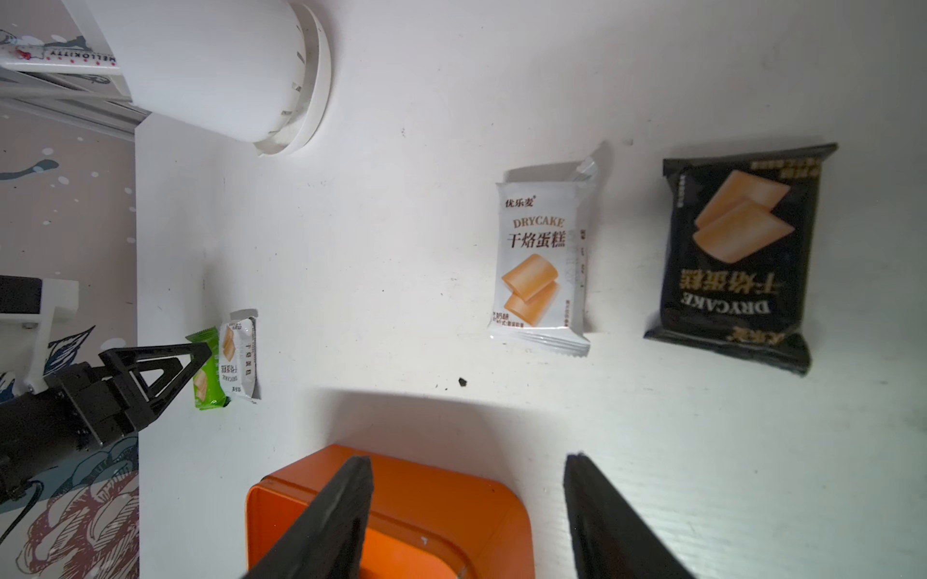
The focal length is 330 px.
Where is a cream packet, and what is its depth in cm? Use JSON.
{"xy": [539, 304], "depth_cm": 16.4}
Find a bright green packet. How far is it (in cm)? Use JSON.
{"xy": [207, 391], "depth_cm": 34.3}
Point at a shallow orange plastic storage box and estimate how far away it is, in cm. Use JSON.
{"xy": [449, 525], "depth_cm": 15.8}
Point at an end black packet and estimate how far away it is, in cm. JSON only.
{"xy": [741, 226], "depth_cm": 12.5}
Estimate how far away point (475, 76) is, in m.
0.200
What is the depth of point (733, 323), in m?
0.125
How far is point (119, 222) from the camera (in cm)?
52.6
